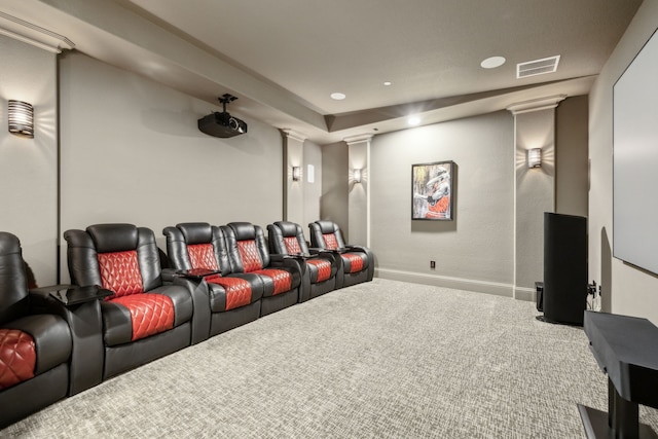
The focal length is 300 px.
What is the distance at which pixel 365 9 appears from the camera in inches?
103

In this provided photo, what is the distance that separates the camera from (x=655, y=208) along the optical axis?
5.79ft

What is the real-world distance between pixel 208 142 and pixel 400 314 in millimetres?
3518

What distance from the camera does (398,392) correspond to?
6.68 feet

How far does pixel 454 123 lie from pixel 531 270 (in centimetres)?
259

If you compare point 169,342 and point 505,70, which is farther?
point 505,70

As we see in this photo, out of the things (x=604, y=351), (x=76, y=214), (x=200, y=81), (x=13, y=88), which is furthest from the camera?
(x=200, y=81)

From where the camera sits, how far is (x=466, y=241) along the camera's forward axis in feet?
16.2

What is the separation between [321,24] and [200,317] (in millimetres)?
2994

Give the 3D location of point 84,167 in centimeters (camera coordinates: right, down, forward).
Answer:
(-251, -54, 305)

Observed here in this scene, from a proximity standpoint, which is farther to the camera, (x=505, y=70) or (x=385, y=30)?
(x=505, y=70)

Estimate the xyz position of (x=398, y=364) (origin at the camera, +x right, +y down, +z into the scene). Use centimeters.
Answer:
(56, 118, 242)

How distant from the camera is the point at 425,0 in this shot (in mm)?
2475

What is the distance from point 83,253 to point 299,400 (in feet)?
7.47

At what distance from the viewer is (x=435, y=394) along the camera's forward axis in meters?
2.02

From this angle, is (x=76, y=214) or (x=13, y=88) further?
(x=76, y=214)

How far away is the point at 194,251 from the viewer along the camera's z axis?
3.57 metres

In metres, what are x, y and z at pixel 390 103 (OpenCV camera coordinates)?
(1.00, -1.90, 4.86)

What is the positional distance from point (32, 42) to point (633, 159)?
4.88m

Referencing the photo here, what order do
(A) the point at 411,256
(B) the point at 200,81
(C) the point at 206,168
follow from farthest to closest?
(A) the point at 411,256 > (C) the point at 206,168 > (B) the point at 200,81

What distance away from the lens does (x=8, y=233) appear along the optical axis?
2203 mm

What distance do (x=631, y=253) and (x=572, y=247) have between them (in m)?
1.23

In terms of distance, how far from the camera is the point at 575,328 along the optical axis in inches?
127
